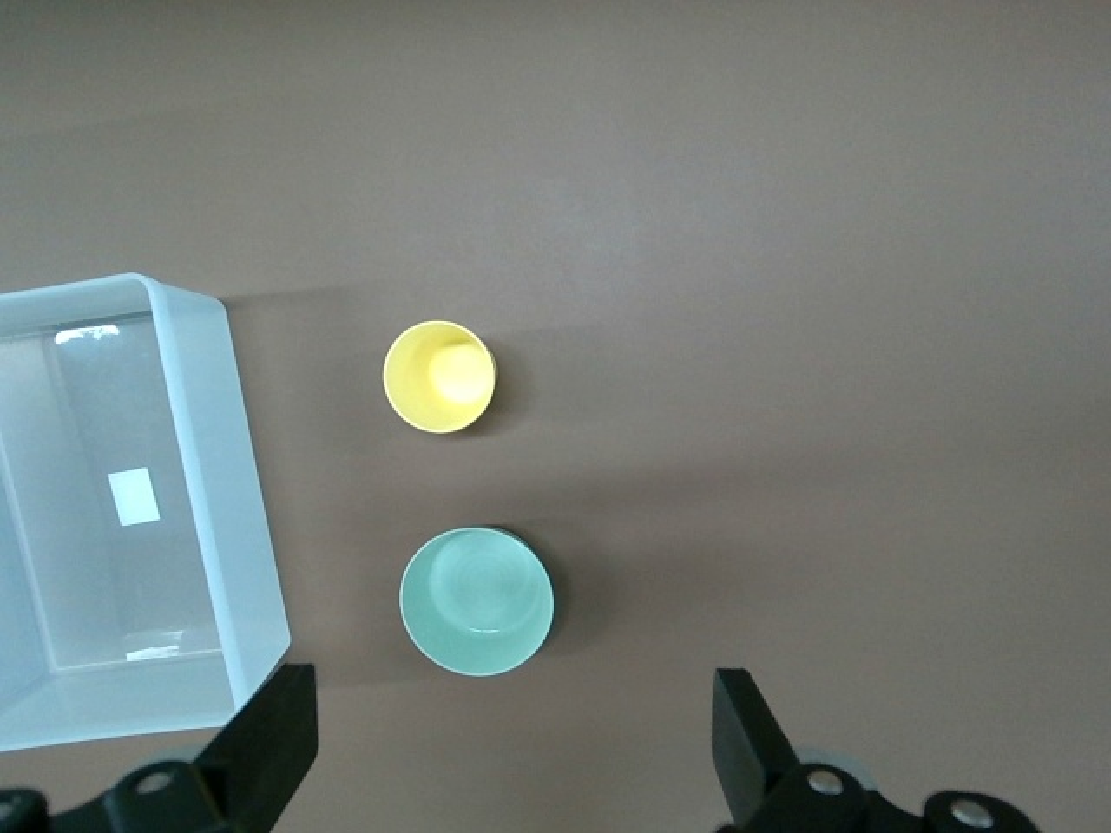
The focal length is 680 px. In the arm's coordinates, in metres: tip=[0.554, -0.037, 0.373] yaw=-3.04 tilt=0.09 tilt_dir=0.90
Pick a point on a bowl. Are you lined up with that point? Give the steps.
Bowl: at (476, 601)
Where the gripper would land: (576, 430)
Gap right in the picture ≈ -0.087 m
Gap up in the picture ≈ -0.145 m
Picture right, in the arm's axes = (cos(yaw), sin(yaw)) = (cos(-3.04), sin(-3.04)) = (-0.995, -0.101)
Picture up, in the arm's axes = (-sin(yaw), cos(yaw)) = (0.101, -0.995)
Move = gap right · picture right + gap up · picture up = -0.087 · (-0.995, -0.101) + (-0.145) · (0.101, -0.995) = (0.072, 0.153) m
Goal = tip + move = (0.554, -0.037) + (0.072, 0.153) = (0.626, 0.116) m
Length of the move = √(0.072² + 0.153²) = 0.169 m
Lined up (within 0.02 m)? 0.169 ≥ 0.02, so no
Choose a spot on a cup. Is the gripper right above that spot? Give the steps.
Cup: at (440, 373)
Where the gripper would land: (576, 430)
Gap right in the picture ≈ -0.108 m
Gap up in the picture ≈ 0.048 m
Picture right, in the arm's axes = (cos(yaw), sin(yaw)) = (cos(-3.04), sin(-3.04)) = (-0.995, -0.101)
Picture up, in the arm's axes = (-sin(yaw), cos(yaw)) = (0.101, -0.995)
Move = gap right · picture right + gap up · picture up = -0.108 · (-0.995, -0.101) + 0.048 · (0.101, -0.995) = (0.112, -0.037) m
Goal = tip + move = (0.554, -0.037) + (0.112, -0.037) = (0.666, -0.074) m
Length of the move = √(0.112² + (-0.037)²) = 0.118 m
Lined up (within 0.02 m)? 0.118 ≥ 0.02, so no
